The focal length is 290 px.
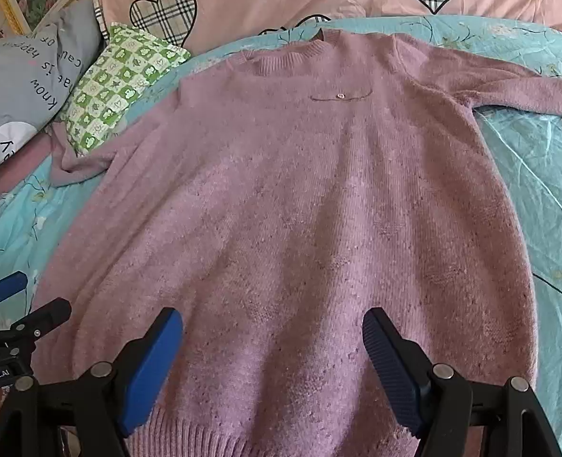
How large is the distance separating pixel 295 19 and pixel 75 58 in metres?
0.539

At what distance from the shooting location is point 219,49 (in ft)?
1.923

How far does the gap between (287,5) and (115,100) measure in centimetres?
43.3

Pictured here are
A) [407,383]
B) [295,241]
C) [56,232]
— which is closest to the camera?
[407,383]

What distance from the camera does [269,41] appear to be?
547 mm

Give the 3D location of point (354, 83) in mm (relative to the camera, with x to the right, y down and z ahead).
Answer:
(109, -214, 387)

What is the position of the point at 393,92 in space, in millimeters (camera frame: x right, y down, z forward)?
(155, -187, 352)

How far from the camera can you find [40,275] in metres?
0.345

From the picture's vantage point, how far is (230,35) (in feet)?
1.810

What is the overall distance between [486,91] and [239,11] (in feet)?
1.629

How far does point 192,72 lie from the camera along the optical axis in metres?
0.568

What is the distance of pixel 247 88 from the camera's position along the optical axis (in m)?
0.455

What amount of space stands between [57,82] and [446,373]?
804 millimetres

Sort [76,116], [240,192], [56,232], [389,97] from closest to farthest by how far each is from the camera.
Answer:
[240,192] → [389,97] → [56,232] → [76,116]

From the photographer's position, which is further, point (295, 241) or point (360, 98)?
point (360, 98)

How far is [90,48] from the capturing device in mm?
535

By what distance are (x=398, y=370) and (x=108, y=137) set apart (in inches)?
26.74

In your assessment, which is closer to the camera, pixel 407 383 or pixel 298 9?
pixel 407 383

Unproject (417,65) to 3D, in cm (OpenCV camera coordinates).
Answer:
(22.1, -26.1, 38.1)

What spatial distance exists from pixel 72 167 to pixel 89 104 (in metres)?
0.167

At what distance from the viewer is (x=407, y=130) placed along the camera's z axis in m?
0.308

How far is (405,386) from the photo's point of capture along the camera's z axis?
0.073m

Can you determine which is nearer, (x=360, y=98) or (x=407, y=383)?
(x=407, y=383)
